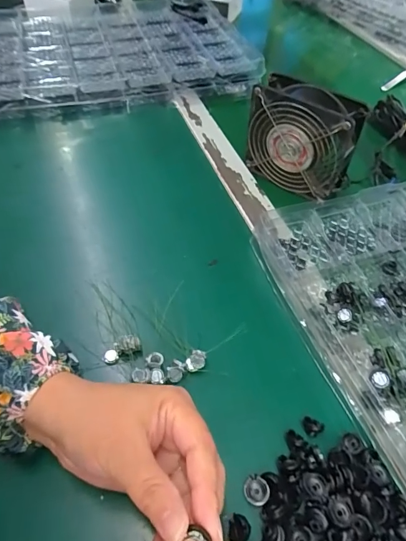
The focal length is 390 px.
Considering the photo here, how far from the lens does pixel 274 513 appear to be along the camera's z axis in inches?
10.55

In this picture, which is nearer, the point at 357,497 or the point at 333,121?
the point at 357,497

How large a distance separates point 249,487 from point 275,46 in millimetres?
1217

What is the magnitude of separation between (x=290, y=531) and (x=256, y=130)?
394mm

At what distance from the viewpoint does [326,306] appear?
1.171 feet

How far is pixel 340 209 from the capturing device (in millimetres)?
429

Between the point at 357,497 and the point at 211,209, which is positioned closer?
the point at 357,497

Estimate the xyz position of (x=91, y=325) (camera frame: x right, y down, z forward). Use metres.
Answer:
(-0.102, 0.049, 0.356)

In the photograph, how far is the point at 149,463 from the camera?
20.6 centimetres

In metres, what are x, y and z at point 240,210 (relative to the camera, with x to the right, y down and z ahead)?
(0.043, -0.070, 0.450)

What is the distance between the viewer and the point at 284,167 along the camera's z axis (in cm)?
46.7

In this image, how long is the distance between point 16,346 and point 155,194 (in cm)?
27.6

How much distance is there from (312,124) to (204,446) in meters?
0.348

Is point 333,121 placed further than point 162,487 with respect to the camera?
Yes

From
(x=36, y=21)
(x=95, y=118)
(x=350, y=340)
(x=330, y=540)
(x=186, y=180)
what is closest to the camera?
(x=330, y=540)

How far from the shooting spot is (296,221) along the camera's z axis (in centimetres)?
41.1

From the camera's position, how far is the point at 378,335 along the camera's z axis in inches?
13.52

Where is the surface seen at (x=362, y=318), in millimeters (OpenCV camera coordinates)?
(140, 42, 348)

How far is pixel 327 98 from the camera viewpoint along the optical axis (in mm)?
413

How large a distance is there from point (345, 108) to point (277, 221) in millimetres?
138

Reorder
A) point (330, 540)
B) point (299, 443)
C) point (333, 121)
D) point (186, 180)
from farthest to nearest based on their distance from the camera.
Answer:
point (186, 180), point (333, 121), point (299, 443), point (330, 540)

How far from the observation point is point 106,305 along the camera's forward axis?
0.368 meters

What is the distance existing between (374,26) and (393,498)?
0.898 meters
